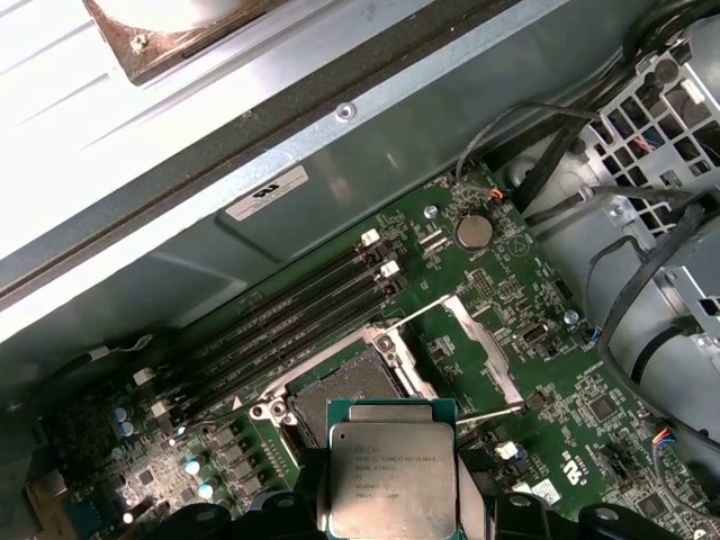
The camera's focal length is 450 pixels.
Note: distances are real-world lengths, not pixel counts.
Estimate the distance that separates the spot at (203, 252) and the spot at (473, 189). 16.1 centimetres.
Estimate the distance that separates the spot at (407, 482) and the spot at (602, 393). 16.4 centimetres.
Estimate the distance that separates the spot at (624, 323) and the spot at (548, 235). 6.9 centimetres.
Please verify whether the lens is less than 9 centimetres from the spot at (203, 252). Nope.
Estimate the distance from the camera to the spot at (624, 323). 26.4 centimetres.
